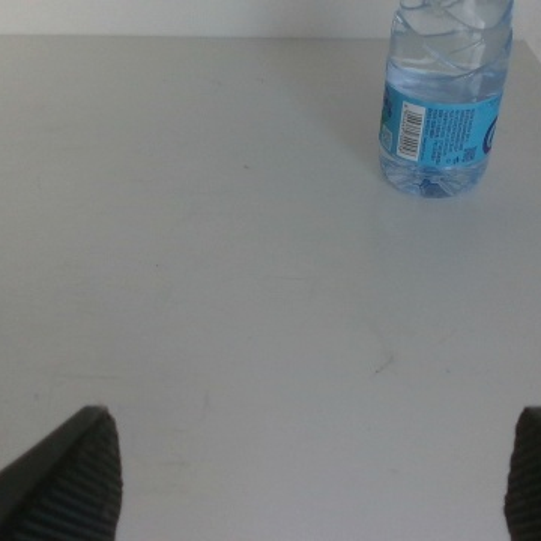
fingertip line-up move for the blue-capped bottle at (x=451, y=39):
77 mm to the right / 60 mm up
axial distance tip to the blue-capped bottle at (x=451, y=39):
260 mm
